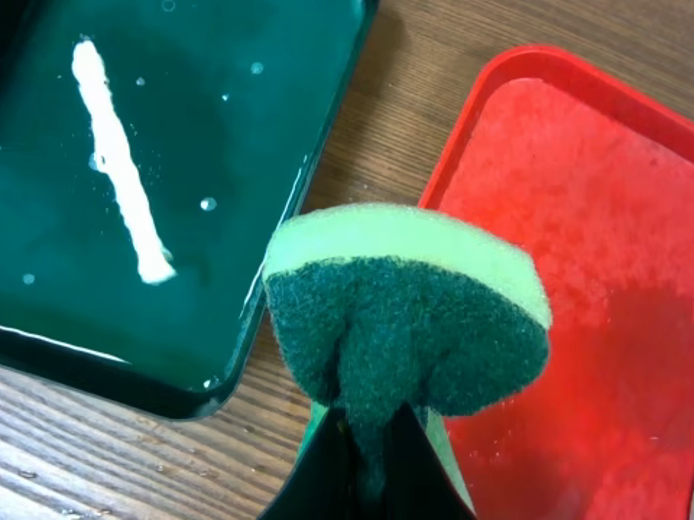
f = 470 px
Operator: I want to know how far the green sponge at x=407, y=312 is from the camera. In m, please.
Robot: 0.077 m
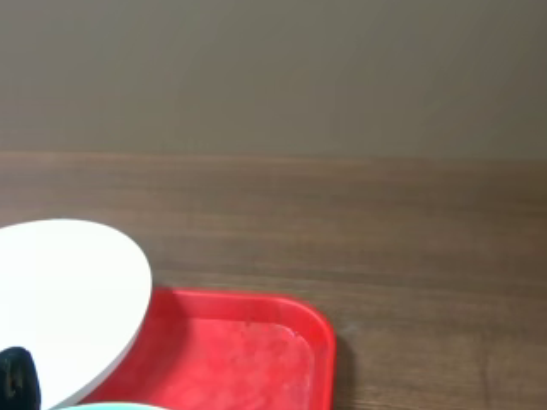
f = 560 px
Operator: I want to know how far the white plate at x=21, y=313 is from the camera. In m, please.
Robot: 0.404 m
